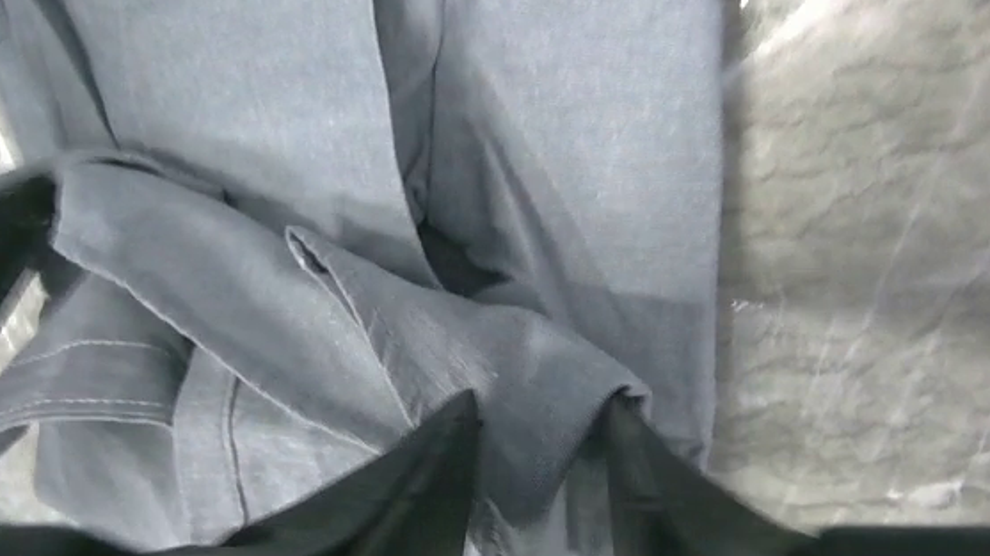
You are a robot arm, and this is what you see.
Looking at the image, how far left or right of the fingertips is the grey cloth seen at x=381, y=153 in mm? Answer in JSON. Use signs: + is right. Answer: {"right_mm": -39}
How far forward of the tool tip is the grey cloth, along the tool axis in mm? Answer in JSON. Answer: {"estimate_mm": 56}
